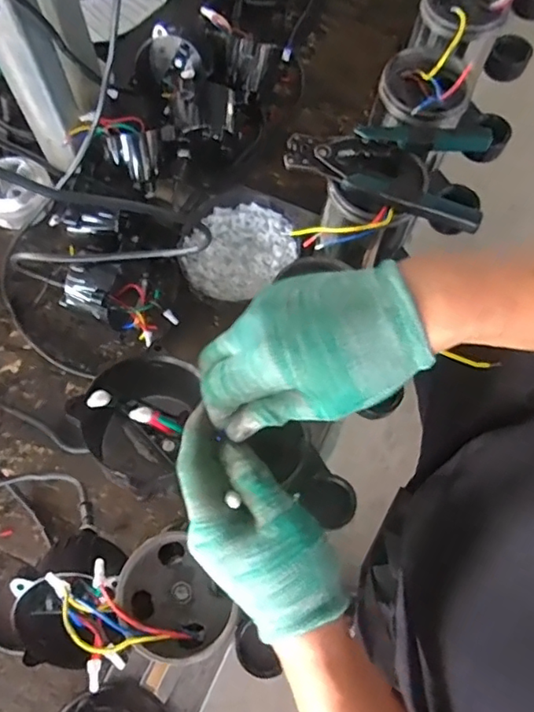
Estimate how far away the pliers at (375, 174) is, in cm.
50.2
